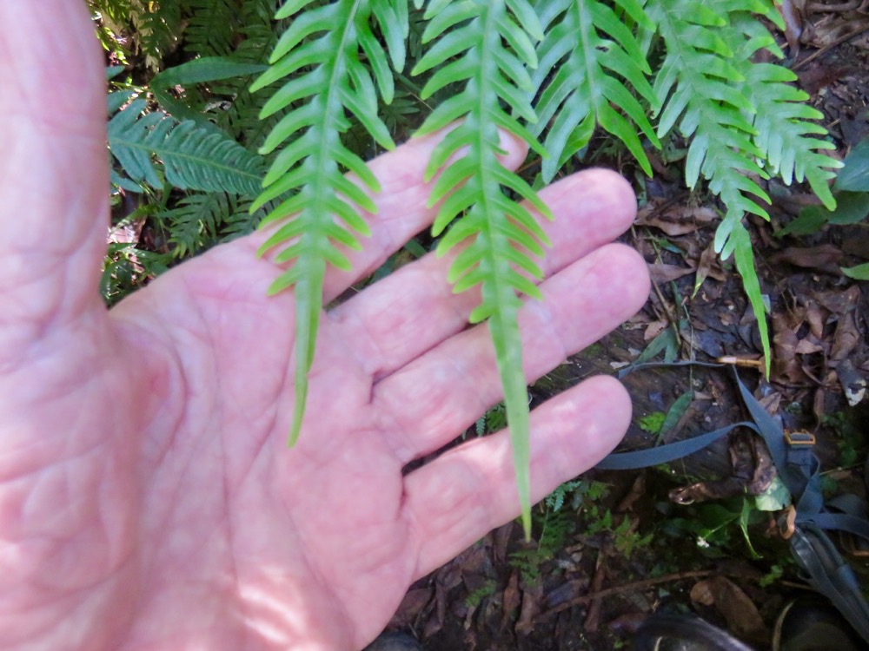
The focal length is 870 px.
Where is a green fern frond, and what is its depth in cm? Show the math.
Pixel: (178, 152)
Endpoints: (109, 126), (258, 181)
Span in the image = sqrt((258 - 109)^2 + (181 - 126)^2) = 159 px
Physical span ≈ 10.0 cm
Distance from the camera = focal length * physical span / span in the image = 870 * 10.0 / 159 = 54.7 cm
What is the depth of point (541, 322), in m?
0.526
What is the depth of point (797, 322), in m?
0.697
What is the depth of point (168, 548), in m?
0.466
